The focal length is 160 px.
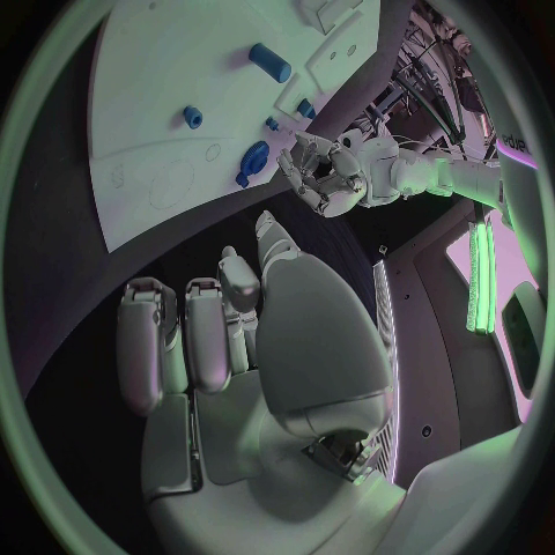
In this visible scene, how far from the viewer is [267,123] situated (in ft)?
0.64

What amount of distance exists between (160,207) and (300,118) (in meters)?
0.27

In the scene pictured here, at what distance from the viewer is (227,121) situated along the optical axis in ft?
0.46

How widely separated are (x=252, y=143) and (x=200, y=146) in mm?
102

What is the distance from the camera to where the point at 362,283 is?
1.97 m

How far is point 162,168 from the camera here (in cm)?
12.4

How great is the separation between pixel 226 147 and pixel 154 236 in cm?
15.7

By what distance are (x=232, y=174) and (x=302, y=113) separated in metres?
0.15

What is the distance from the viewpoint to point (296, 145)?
347 millimetres

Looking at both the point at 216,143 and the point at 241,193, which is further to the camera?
the point at 241,193

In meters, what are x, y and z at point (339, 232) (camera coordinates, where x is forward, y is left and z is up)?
(1.928, -0.881, 0.465)

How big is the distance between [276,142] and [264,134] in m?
0.06

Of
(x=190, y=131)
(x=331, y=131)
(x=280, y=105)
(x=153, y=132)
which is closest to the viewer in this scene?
(x=153, y=132)

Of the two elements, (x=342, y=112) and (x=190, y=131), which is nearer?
(x=190, y=131)

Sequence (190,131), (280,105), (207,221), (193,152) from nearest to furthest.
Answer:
(190,131) → (193,152) → (280,105) → (207,221)

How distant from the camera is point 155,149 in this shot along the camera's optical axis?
10.1 centimetres

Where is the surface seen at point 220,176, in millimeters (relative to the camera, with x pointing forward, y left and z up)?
(224, 85, 130)

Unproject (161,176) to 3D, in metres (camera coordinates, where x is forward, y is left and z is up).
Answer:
(0.130, 0.122, 0.088)

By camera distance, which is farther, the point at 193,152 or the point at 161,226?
the point at 161,226

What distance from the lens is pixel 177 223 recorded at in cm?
23.5

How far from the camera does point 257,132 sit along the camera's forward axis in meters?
0.20

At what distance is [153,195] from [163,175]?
25mm

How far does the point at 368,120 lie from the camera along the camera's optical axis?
3.499ft
